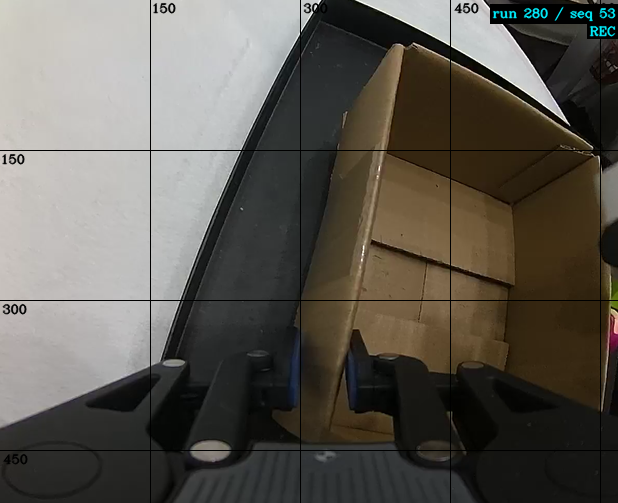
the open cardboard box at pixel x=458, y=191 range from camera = 24.5 centimetres.
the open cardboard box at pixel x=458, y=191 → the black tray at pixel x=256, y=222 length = 13.6 centimetres.
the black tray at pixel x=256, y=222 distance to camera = 22.2 centimetres.
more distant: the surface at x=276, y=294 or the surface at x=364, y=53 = The surface at x=364, y=53.
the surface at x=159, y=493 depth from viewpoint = 4.8 centimetres.
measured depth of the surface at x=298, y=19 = 27.6 centimetres.
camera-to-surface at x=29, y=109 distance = 19.9 centimetres.
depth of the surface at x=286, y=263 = 22.0 centimetres.
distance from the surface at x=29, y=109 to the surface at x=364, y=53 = 25.9 centimetres.
